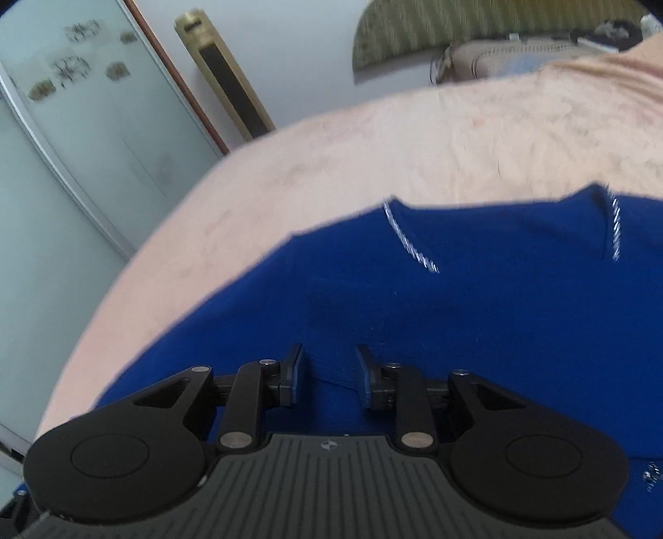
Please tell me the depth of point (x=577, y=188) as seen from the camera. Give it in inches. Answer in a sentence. Seen from the camera, point (x=577, y=188) lies at a depth of 7.3 inches.
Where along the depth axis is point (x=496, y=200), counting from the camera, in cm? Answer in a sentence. Point (x=496, y=200) lies at roughly 21.8 centimeters from the camera.
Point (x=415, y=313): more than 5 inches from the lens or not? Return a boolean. True
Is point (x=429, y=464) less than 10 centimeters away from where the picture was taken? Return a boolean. True
